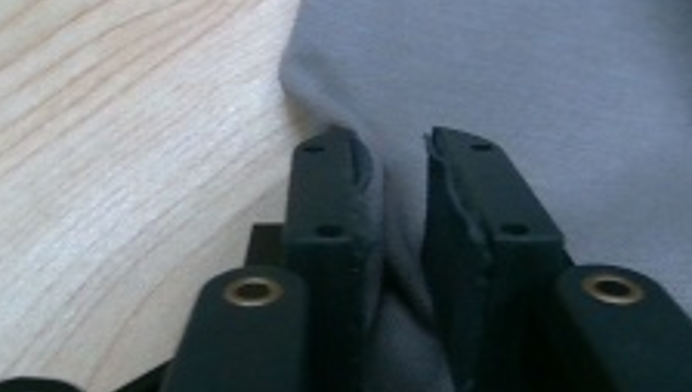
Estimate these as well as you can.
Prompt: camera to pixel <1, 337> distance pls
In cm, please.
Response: 11.1

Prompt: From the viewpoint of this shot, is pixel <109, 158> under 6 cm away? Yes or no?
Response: No

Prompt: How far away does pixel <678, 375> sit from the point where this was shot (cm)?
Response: 6.1

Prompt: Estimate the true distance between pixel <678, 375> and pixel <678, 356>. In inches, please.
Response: 0.1

